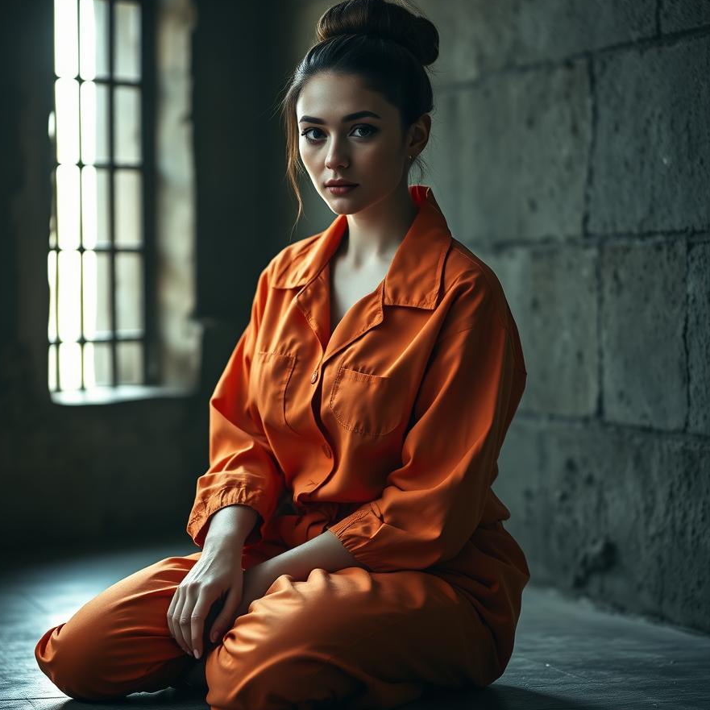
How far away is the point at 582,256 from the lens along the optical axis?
3658 mm

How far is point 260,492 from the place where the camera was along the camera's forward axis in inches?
101

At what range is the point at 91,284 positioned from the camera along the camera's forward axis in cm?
497

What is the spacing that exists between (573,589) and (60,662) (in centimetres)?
186

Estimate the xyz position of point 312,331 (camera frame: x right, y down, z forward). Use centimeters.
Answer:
(-10, -5, 263)

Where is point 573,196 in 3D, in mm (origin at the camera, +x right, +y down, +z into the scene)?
(699, -509, 3681)

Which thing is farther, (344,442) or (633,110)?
(633,110)

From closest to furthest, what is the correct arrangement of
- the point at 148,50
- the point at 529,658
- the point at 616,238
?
the point at 529,658 < the point at 616,238 < the point at 148,50

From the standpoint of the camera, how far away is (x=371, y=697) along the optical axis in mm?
2379

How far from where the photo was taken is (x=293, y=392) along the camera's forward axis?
8.47 ft

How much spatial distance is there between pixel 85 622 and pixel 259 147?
317cm

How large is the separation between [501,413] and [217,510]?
0.67m

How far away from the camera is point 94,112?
493 centimetres

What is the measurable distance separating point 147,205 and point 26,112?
829mm

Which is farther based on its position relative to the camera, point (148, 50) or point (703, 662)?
point (148, 50)

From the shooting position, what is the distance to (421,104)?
2.60m

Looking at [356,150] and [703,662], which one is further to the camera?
[703,662]

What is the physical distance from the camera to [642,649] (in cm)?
313

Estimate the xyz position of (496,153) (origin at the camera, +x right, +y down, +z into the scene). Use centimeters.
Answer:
(49, -70, 399)

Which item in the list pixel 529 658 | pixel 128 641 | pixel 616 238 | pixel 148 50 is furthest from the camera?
pixel 148 50

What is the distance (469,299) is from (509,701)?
0.90 metres

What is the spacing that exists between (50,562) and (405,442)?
2.28 m

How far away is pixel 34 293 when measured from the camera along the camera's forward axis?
4.51 metres
